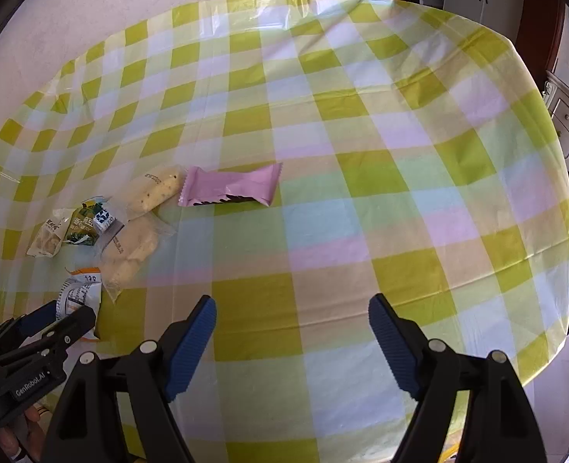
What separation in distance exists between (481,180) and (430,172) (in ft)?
0.196

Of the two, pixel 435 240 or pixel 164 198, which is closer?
pixel 435 240

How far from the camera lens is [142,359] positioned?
61 millimetres

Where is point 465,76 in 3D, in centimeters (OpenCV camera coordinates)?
(20.3, -17.9, 16.8)

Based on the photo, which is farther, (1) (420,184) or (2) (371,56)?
(2) (371,56)

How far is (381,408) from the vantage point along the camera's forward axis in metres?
0.106

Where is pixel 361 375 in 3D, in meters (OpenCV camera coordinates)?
(0.046, 0.086, 0.119)

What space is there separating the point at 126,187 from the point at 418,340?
9.15 inches

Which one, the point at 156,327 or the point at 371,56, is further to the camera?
the point at 371,56

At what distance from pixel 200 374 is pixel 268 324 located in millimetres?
57

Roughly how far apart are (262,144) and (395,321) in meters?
0.205

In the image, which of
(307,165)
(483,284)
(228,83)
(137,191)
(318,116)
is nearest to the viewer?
(483,284)

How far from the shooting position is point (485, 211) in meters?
0.165

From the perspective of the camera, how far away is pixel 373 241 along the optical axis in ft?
0.543

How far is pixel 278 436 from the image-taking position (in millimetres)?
102

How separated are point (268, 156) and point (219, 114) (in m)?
0.116

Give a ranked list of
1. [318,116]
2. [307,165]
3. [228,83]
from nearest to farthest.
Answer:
[307,165], [318,116], [228,83]

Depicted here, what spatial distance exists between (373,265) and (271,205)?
90 millimetres

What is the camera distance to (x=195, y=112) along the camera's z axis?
282mm

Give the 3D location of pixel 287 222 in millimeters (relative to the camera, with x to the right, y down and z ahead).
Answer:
(2, -7, 180)

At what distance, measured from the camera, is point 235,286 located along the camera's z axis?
0.511ft

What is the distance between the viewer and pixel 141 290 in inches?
6.21

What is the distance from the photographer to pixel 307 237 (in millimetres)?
172
